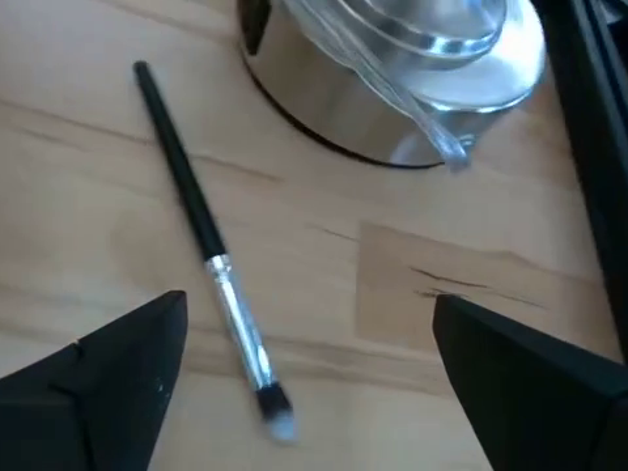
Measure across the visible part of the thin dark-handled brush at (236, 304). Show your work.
Physical size ≈ 13.7 cm
Edge pixels: (145, 61), (287, 441)
Size in pixels = √((287 − 145)² + (441 − 61)²) = 406 px
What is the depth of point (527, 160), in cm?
18.8
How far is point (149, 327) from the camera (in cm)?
8.3
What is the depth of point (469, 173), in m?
0.176
